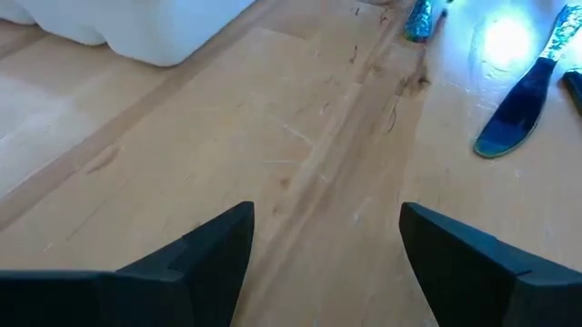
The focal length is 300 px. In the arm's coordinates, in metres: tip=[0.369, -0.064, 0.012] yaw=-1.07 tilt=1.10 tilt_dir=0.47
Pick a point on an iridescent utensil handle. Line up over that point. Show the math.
Iridescent utensil handle: pixel (562, 36)
Going straight down, the gripper lands at: (317, 232)
Error right in the image: about 0.192 m
Error up in the image: about 0.164 m
Image right, in the arm's axes = (cos(yaw), sin(yaw)) = (cos(-1.07), sin(-1.07)) = (0.480, -0.877)
Image up, in the arm's axes = (-sin(yaw), cos(yaw)) = (0.877, 0.480)
Move = error right * image right + error up * image up = 0.192 * (0.480, -0.877) + 0.164 * (0.877, 0.480) = (0.236, -0.090) m
Goal = tip + move = (0.369, -0.064) + (0.236, -0.090) = (0.605, -0.154) m
Length of the move = sqrt(0.236^2 + (-0.090)^2) = 0.253 m
Lined up to begin with (within 0.02 m)? 0.253 >= 0.02, so no
